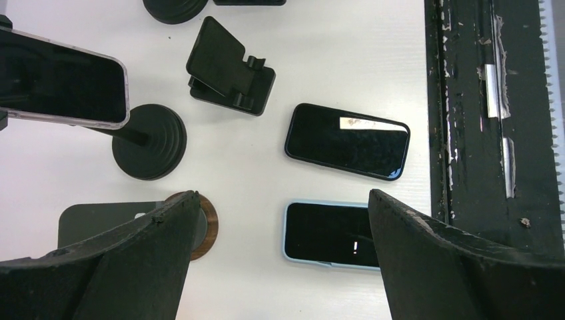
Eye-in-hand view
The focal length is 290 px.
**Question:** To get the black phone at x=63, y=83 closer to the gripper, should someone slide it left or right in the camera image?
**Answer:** right

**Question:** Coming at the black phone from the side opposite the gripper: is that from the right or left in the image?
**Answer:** left

